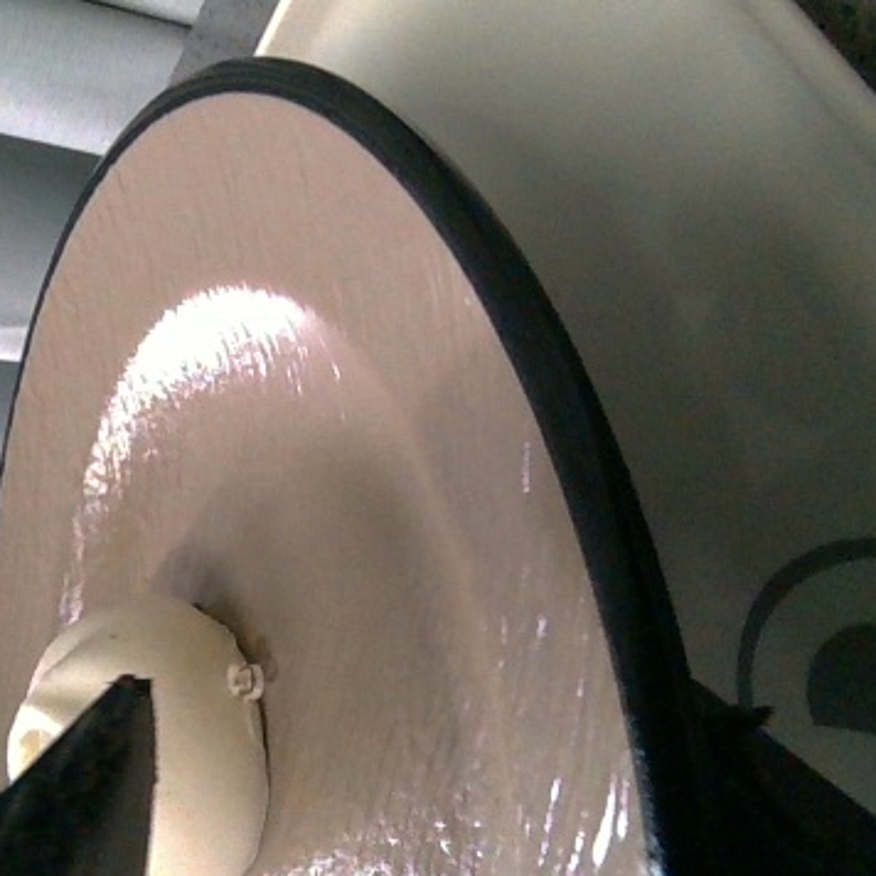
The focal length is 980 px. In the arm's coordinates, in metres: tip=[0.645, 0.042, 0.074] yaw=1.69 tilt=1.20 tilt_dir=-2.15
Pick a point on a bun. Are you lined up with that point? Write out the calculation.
Bun: at (195, 754)
Going straight down, the gripper lands at: (492, 699)
Gap right in the image ≈ -0.061 m
Gap up in the image ≈ -0.014 m
Image right, in the arm's axes = (cos(yaw), sin(yaw)) = (cos(1.69), sin(1.69)) = (-0.119, 0.993)
Image up, in the arm's axes = (-sin(yaw), cos(yaw)) = (-0.993, -0.119)
Move = gap right · image right + gap up · image up = -0.061 · (-0.119, 0.993) + (-0.014) · (-0.993, -0.119) = (0.021, -0.059) m
New position = tip + move = (0.645, 0.042) + (0.021, -0.059) = (0.666, -0.017) m
Distance to move = √(0.021² + (-0.059)²) = 0.063 m
Lined up (within 0.02 m)? 0.063 ≥ 0.02, so no
